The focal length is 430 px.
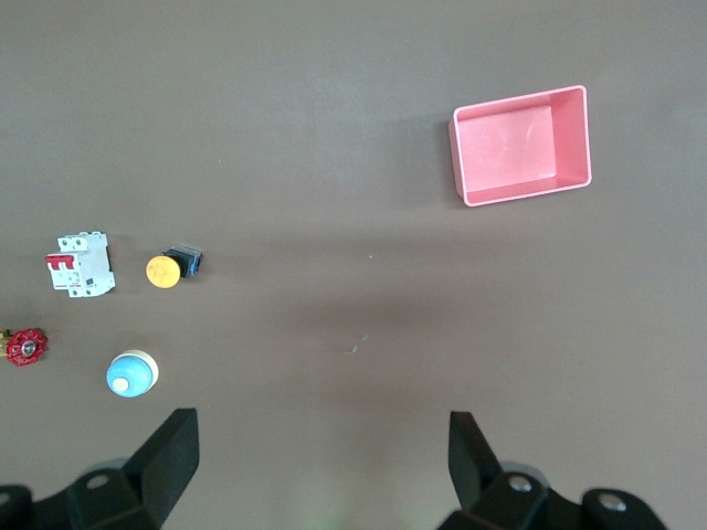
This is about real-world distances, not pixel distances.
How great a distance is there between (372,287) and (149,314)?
0.312m

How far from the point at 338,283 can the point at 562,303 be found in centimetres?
30.7

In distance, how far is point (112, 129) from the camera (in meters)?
0.535

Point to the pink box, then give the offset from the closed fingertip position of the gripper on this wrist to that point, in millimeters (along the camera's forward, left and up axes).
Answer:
[519, 142], offset (368, -215, 214)

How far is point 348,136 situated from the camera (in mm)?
535

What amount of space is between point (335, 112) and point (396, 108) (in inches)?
2.96

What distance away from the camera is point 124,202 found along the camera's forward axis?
55.6 cm

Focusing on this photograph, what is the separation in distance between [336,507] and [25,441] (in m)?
0.481

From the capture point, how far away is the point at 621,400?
612mm

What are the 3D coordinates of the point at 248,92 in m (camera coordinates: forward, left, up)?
(0.524, 0.133, 0.215)

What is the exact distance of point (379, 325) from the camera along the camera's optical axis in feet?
1.938

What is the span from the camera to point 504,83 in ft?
1.701

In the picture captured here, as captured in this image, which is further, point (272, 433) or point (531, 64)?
point (272, 433)

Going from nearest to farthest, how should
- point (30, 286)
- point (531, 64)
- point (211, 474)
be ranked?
1. point (531, 64)
2. point (30, 286)
3. point (211, 474)

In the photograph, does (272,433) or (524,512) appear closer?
(524,512)

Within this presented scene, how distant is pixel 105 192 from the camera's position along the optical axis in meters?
0.553

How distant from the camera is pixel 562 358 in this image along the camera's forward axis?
59.8cm

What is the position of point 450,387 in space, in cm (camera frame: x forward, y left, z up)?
(61.0, -13.4, -17.2)

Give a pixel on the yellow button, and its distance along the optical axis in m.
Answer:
(164,272), 0.497 m
